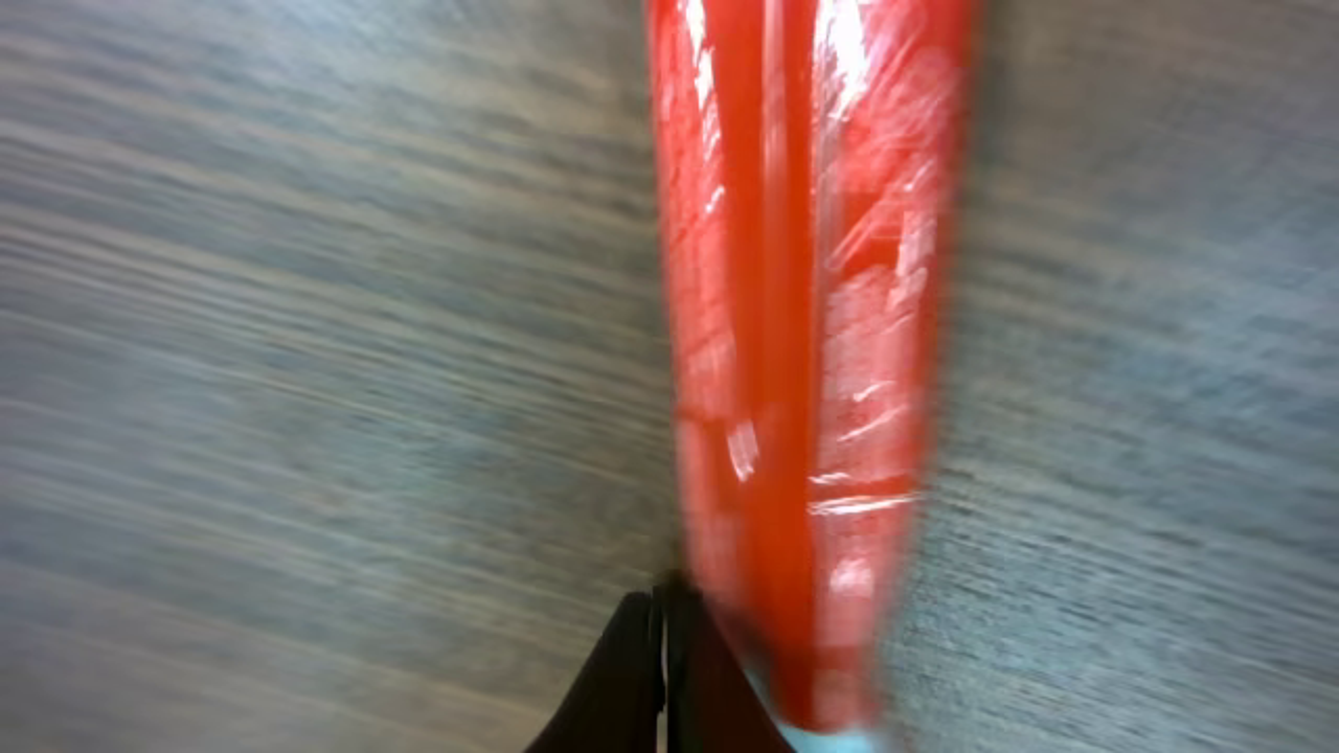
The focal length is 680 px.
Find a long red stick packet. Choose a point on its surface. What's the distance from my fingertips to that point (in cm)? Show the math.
Where the fingertips would meet: at (661, 624), depth ≈ 9.5 cm
Long red stick packet: at (806, 86), depth ≈ 6.8 cm
Ahead = object depth - fingertip depth = 6.8 - 9.5 = -2.7 cm
Right of the fingertips ≈ 1.5 cm
Down from the fingertips ≈ -6.4 cm
Distance = √(ahead² + right² + down²) = √((-2.7)² + 1.5² + (-6.4)²) = 7.1 cm
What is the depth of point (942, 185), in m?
0.07
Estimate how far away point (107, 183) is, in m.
0.09
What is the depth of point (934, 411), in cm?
8.2
